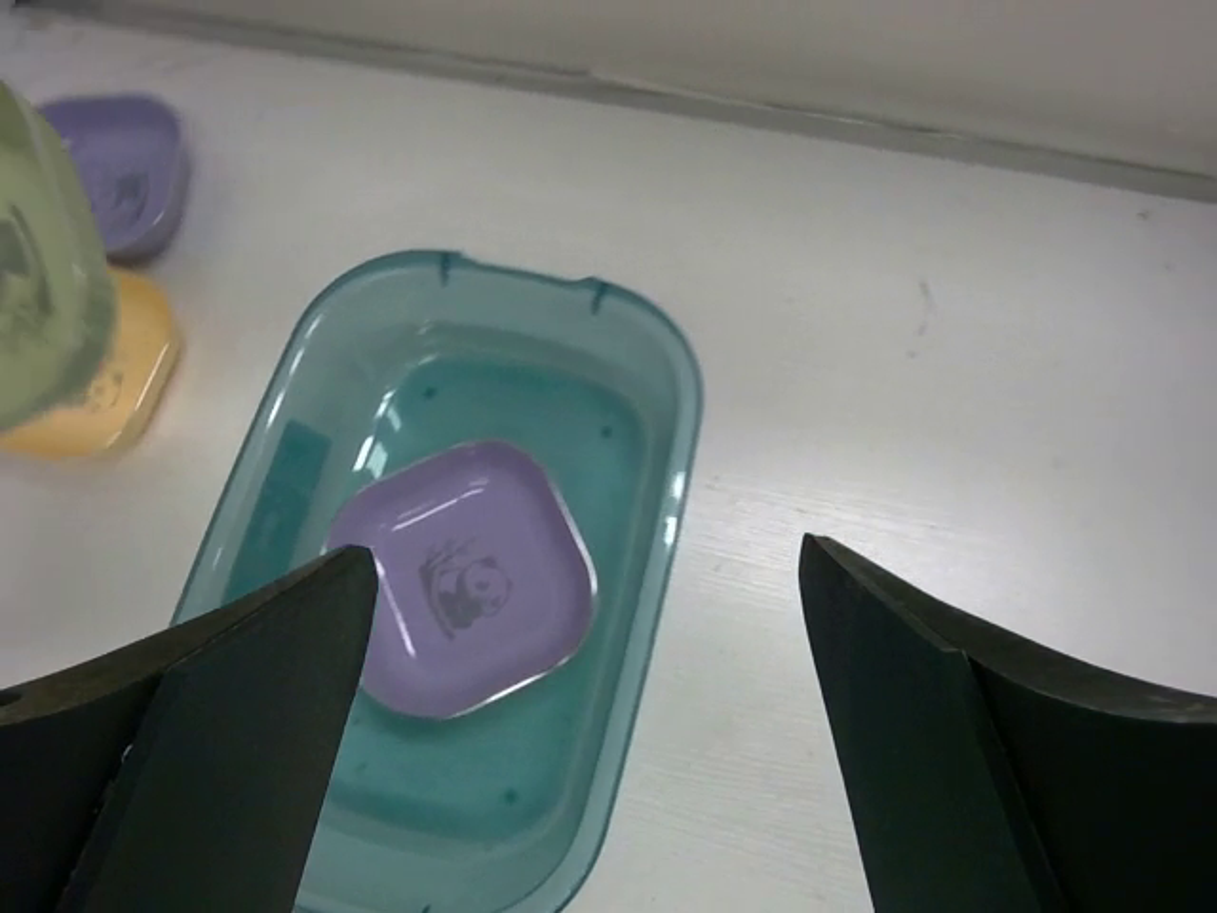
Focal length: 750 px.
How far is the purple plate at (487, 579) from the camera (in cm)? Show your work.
True size ≈ 14.3 cm
Edge pixels: (407, 468), (507, 692)
Size in pixels = √((507 - 407)² + (692 - 468)²) = 245 px
Depth = focal length · true size / size in pixels = 750 · 14.3 / 245 = 43.8 cm
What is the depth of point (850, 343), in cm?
52.1
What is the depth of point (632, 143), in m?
0.58
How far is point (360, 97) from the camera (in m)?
0.61
